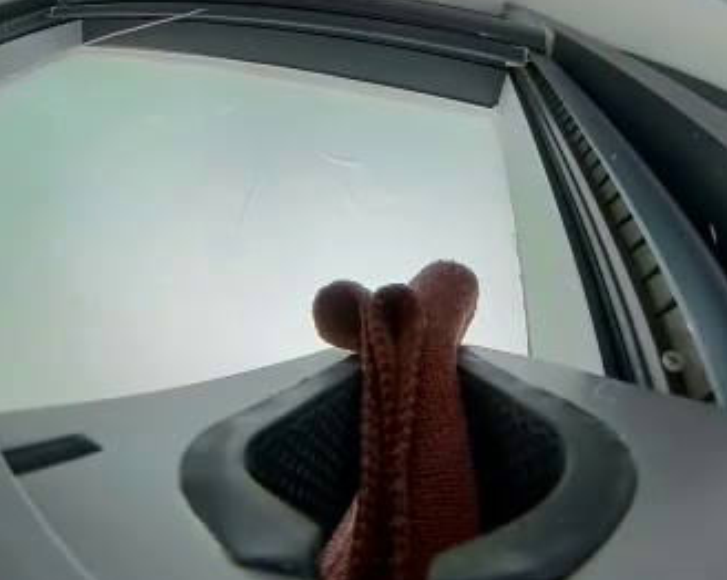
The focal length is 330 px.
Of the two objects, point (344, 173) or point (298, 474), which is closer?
point (298, 474)

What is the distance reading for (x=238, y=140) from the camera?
0.273 metres

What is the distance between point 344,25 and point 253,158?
211mm

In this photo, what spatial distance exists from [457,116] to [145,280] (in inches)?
13.55

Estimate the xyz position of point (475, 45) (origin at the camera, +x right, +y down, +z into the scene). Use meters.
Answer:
(0.120, -0.265, 0.286)

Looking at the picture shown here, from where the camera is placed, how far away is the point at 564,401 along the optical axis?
0.071 m

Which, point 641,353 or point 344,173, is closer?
point 641,353

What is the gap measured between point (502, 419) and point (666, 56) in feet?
4.515

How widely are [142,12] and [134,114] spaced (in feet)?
0.776

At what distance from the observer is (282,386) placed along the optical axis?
0.090m

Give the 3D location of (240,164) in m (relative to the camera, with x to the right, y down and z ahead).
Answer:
(-0.101, -0.094, 0.252)

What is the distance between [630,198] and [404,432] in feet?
0.395

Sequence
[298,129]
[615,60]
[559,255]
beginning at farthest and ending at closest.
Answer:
[298,129]
[615,60]
[559,255]

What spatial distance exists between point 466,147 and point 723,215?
0.249 m

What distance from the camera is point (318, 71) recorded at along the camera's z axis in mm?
369

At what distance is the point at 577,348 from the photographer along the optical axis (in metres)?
0.120

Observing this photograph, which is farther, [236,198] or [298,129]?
[298,129]

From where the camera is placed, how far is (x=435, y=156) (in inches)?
11.08

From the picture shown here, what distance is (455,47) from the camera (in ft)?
0.965

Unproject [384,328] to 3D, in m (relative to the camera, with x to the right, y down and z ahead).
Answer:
(0.006, 0.011, 0.099)

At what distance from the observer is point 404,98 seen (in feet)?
1.175

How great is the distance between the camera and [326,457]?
94 mm

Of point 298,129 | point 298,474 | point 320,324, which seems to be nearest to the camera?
point 298,474
